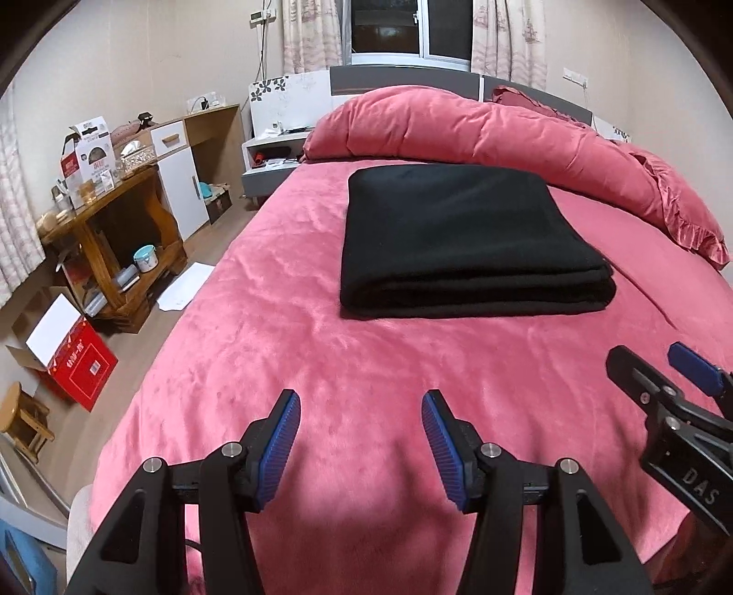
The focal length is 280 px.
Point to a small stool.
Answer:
(23,412)

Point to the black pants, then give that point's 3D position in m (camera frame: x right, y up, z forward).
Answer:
(463, 243), at (0.090, 0.067, 0.229)

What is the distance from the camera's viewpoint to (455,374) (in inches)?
8.26

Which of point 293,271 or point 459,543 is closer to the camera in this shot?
point 459,543

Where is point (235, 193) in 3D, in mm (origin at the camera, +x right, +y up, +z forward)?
(-961, 975, 1863)

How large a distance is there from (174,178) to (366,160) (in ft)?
3.53

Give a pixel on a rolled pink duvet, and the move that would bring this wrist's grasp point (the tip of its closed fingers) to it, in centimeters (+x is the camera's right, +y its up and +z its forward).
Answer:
(481,133), offset (29.5, 48.9, 39.8)

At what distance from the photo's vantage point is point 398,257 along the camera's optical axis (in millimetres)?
225

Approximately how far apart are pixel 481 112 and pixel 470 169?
43.9 centimetres

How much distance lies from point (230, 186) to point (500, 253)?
2202 mm

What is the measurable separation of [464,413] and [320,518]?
12.1cm

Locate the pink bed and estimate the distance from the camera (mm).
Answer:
(284, 339), 239 mm

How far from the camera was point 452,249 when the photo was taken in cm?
22.5

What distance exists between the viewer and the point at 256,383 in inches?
8.15

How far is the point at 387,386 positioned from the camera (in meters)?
0.20

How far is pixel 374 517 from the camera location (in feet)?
0.45

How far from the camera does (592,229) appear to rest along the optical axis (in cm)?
38.4

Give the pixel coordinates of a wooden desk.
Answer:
(106,224)

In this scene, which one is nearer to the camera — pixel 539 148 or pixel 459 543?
pixel 459 543

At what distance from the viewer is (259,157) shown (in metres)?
1.49

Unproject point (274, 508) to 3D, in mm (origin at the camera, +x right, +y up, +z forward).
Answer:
(-54, -117, 141)

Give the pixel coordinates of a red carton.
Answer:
(78, 362)

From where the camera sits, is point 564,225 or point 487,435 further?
point 564,225
